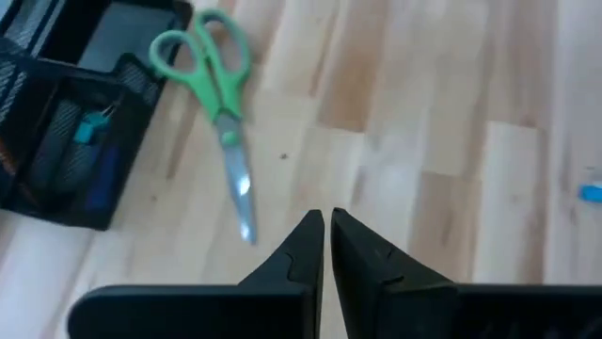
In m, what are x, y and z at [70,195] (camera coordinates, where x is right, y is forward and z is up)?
(-0.175, 0.226, -0.017)

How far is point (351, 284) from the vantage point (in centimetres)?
7.8

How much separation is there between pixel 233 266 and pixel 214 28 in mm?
204

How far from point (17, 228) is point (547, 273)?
1.258ft

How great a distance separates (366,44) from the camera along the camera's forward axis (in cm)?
25.2

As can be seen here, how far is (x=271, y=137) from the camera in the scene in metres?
0.237

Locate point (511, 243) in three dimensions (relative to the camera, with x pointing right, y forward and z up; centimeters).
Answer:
(14.0, 20.3, -4.8)

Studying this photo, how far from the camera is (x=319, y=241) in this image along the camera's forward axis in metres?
0.079

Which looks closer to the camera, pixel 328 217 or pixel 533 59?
pixel 328 217

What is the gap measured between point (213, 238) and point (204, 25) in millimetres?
186

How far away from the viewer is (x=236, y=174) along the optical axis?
23.1cm

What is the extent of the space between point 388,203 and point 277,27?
0.176 metres

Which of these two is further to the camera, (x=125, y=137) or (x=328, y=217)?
(x=125, y=137)

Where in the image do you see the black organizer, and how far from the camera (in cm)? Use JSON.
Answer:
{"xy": [66, 141], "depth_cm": 23.8}

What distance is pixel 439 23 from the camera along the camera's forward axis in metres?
0.252

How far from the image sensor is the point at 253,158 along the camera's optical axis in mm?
234

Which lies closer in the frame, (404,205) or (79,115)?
(404,205)

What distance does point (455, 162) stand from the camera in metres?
0.221
